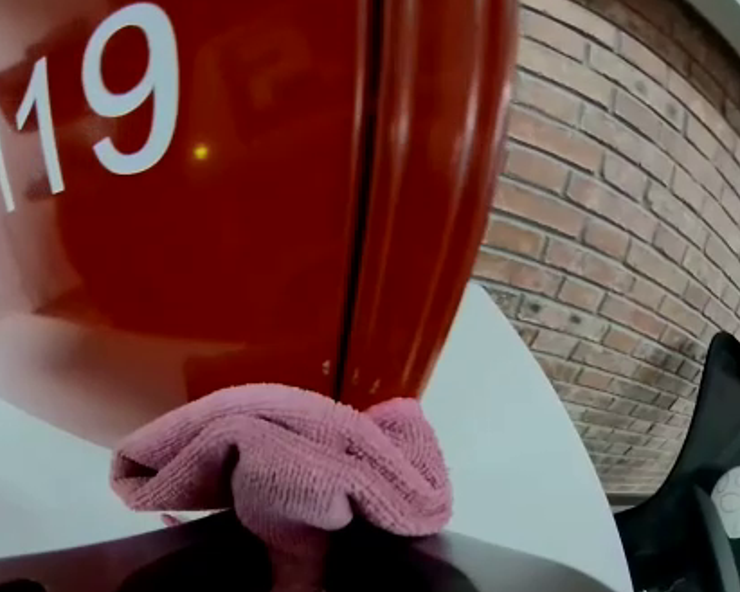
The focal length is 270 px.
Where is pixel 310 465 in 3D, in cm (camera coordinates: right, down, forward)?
(-1.4, 4.3, 6.0)

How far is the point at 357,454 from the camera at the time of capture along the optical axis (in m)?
0.064

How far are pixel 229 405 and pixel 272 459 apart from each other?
0.021m

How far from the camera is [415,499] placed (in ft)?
0.200

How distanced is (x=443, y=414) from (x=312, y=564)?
17.4cm

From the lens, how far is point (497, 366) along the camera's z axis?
28.7cm

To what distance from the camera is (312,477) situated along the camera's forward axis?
0.058m

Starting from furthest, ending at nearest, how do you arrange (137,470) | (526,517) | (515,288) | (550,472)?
(515,288)
(550,472)
(526,517)
(137,470)

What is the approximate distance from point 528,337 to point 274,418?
61.4 centimetres

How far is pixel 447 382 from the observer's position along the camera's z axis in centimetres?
25.1

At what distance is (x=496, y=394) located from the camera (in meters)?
0.245

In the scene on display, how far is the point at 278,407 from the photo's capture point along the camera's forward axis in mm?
67

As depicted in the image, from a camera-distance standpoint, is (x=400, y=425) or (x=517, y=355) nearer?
(x=400, y=425)

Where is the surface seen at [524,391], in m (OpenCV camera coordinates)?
(0.158, 0.086, 0.254)

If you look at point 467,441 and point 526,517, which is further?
point 467,441

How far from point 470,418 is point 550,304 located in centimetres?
42.7

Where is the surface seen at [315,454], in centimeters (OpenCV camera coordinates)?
(-1.3, 4.1, 6.2)

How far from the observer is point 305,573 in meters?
0.058

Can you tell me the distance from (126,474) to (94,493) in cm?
12.5

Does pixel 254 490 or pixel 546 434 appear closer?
pixel 254 490

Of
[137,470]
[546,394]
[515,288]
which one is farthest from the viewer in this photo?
[515,288]

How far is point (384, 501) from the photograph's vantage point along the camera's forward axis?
0.191 ft

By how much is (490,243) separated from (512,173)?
119 mm
